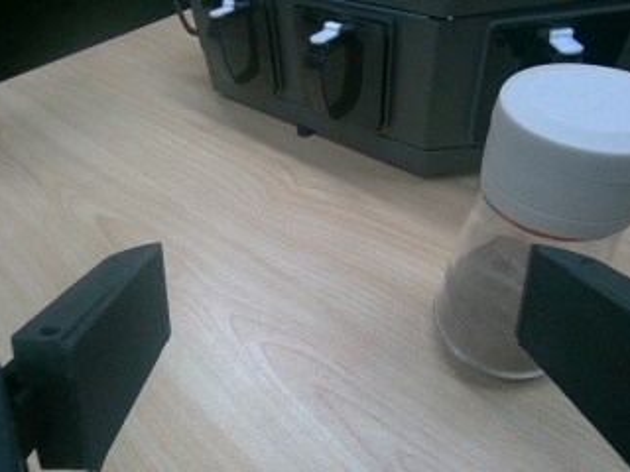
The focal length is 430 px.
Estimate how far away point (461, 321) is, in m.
0.202
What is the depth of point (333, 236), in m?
0.298
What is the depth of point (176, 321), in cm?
25.9
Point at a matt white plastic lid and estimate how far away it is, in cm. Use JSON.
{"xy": [593, 134], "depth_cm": 12.7}
